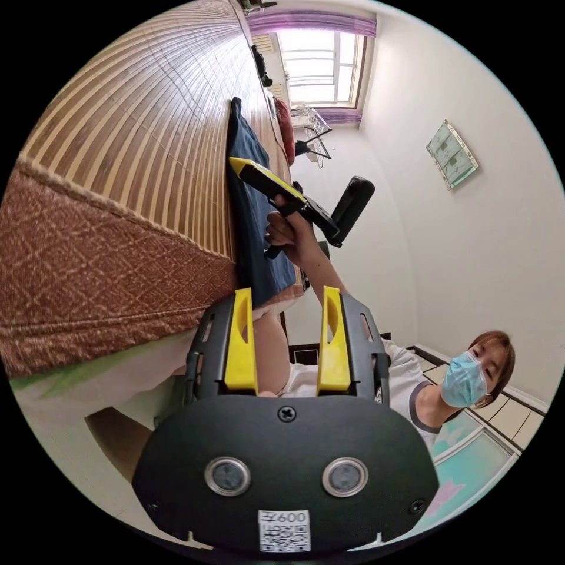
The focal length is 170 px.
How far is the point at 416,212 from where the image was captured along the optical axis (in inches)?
105.95

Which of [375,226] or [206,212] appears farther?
[375,226]

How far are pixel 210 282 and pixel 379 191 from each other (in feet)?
14.924

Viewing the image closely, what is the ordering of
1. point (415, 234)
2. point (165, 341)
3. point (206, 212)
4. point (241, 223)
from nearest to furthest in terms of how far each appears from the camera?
point (165, 341), point (206, 212), point (241, 223), point (415, 234)

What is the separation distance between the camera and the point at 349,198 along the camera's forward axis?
12.98 inches

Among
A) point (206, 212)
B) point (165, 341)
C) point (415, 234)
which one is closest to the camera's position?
point (165, 341)

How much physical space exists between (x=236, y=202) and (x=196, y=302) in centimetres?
23.0

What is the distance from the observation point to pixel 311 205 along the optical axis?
13.83 inches

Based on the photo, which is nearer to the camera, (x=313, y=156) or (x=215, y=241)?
(x=215, y=241)

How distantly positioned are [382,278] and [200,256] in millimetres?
3961

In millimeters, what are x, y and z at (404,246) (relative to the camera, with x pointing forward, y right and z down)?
(3272, 2835, -950)

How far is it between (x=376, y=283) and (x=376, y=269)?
1.085ft

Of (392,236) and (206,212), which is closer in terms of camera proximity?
(206,212)

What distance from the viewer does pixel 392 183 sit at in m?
3.118

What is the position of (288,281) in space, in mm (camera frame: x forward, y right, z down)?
(855, 21, -32)

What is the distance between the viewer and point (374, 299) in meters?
3.436

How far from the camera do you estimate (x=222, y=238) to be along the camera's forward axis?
9.52 inches

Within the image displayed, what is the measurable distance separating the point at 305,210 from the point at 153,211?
1.032ft

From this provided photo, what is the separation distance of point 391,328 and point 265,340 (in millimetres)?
3977

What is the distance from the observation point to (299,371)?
2.512ft

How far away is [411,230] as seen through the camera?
3.017m

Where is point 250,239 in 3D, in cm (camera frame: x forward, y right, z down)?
(30.5, -6.5, -9.1)

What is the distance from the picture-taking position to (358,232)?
11.358ft
